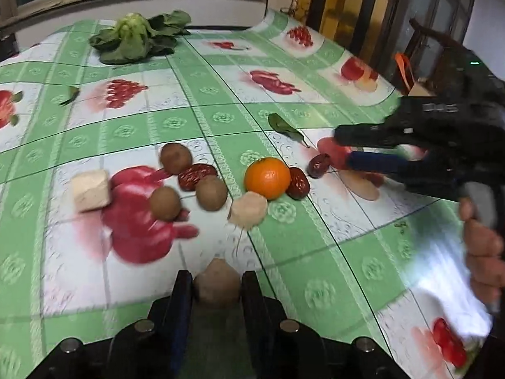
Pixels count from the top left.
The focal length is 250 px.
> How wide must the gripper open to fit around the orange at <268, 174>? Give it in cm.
3.1
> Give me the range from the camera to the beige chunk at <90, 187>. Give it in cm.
15.0
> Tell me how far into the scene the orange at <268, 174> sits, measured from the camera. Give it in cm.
16.7
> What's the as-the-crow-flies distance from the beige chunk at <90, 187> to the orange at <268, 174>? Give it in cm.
11.8
